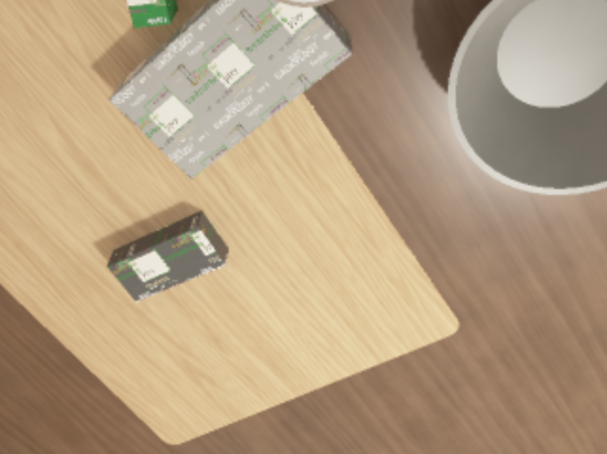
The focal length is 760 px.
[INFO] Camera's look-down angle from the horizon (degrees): 56
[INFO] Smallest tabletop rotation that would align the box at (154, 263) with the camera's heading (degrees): 58
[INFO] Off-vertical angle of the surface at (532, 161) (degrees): 32
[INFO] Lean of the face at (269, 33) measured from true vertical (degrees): 90
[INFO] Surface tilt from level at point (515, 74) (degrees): 0
